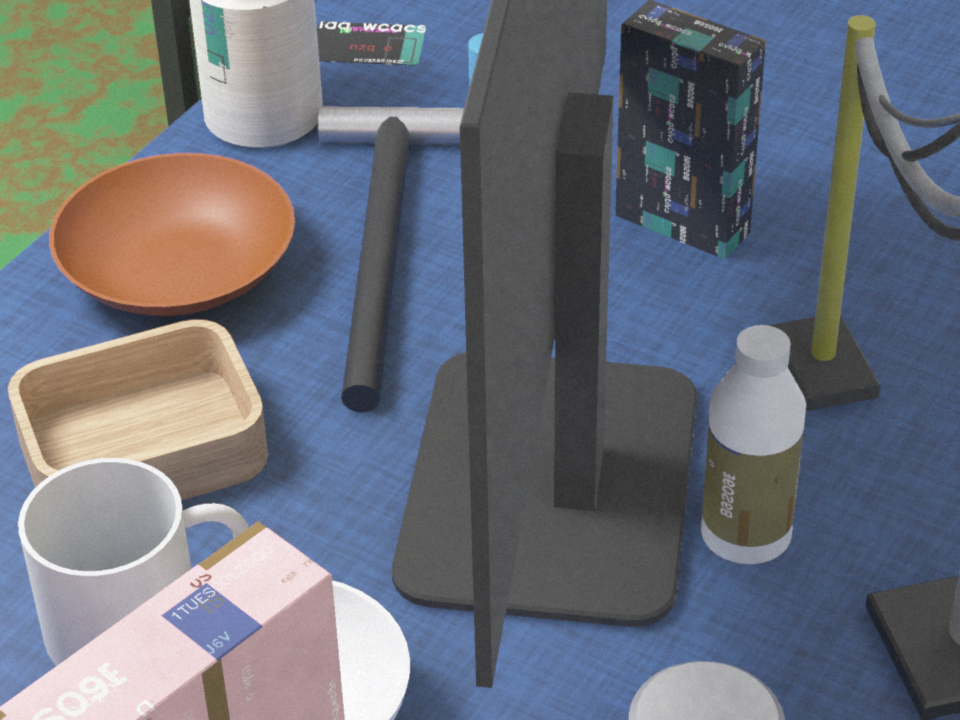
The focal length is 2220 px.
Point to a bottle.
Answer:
(753,451)

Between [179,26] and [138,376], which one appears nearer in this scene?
[138,376]

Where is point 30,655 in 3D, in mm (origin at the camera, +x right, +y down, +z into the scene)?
(-261, 172, 1290)

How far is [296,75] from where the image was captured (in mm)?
1612

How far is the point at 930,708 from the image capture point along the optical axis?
4.051 ft

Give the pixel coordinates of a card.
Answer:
[370, 43]

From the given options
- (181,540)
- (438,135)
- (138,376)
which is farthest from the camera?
(438,135)

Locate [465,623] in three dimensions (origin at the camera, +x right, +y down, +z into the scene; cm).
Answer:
(-0.9, 15.4, 130.2)

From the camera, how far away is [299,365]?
4.826 ft

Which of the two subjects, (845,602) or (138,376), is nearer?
(845,602)

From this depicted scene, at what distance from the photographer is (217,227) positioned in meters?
1.57

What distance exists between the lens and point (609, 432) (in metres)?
1.40

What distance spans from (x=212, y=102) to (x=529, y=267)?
1.945ft

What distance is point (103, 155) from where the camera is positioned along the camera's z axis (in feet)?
9.96

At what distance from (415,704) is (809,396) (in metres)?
0.34

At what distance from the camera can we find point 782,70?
67.36 inches

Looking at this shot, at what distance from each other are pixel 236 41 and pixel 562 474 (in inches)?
17.41

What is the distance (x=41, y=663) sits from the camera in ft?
4.22

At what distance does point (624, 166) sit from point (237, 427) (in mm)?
355
